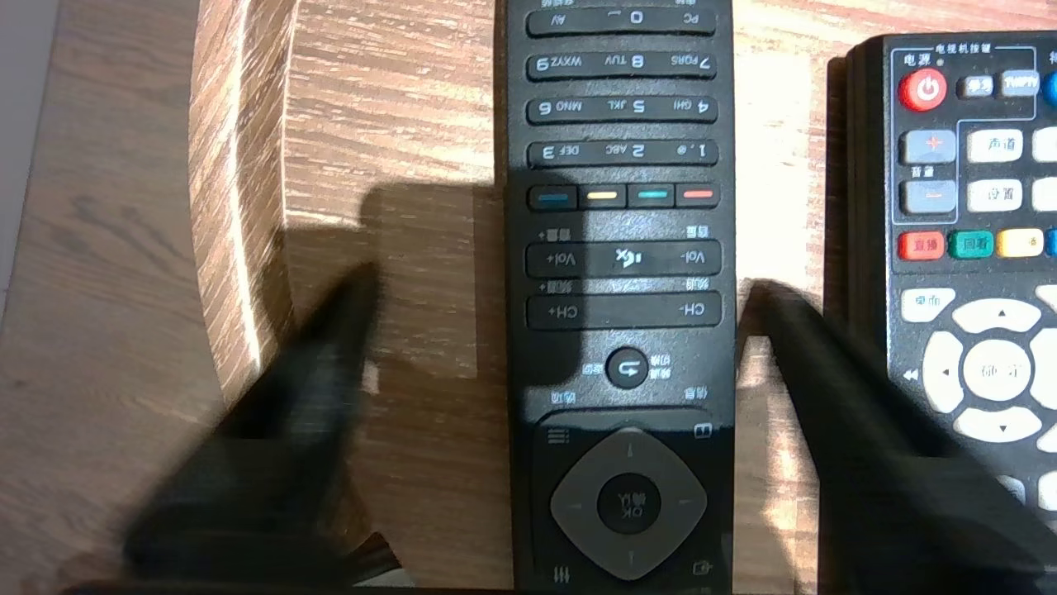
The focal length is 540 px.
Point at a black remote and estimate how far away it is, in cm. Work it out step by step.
Position in the image: (618, 93)
Endpoints: (507, 298), (734, 296)
Size in the image = sqrt((734 - 507)^2 + (298 - 296)^2) = 227 px
True size ≈ 4.8 cm
Distance = focal length * true size / size in the image = 540 * 4.8 / 227 = 11.4 cm
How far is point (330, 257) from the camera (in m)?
0.129
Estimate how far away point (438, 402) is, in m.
0.132
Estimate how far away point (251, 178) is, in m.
0.125
